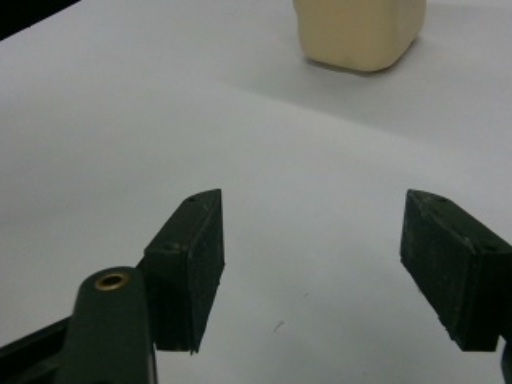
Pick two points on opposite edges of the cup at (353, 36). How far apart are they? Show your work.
Actual span ≈ 9.0 cm
Endpoints: (299, 36), (417, 36)
Span in pixels = 417 - 299 = 118 px
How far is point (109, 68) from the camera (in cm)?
35.1
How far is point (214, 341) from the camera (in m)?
0.158
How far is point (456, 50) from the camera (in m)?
0.270
